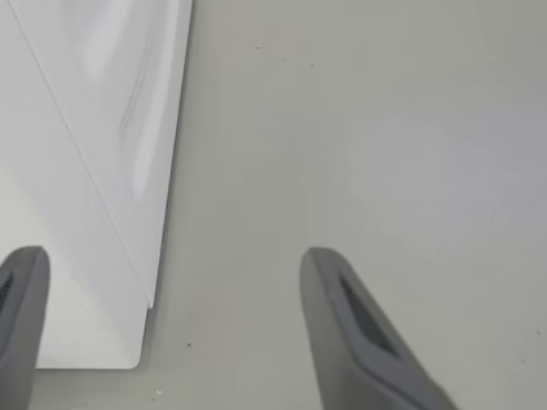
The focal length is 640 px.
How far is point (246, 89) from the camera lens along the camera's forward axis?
0.486 meters

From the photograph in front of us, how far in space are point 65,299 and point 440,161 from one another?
26.1 centimetres

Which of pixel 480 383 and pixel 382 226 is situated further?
pixel 382 226

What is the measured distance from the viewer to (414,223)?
406 mm

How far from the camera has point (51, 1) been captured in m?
0.227

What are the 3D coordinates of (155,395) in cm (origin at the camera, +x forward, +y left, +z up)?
(35.2, 6.4, -10.3)

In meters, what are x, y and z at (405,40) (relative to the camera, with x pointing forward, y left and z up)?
(0.498, -0.097, 0.123)

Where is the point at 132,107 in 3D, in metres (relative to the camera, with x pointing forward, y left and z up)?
(0.340, 0.076, 0.053)

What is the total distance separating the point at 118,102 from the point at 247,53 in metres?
0.218

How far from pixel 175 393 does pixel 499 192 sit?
225 millimetres

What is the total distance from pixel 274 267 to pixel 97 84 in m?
0.167

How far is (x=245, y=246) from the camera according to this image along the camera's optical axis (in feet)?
1.327

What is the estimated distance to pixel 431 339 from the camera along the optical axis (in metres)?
0.363

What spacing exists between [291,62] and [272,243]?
16.3 centimetres

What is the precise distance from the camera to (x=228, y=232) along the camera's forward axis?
16.27 inches

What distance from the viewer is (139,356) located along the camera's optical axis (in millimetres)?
338

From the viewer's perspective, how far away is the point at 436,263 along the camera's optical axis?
1.275 ft

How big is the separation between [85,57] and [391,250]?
0.707 ft

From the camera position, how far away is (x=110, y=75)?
301 millimetres
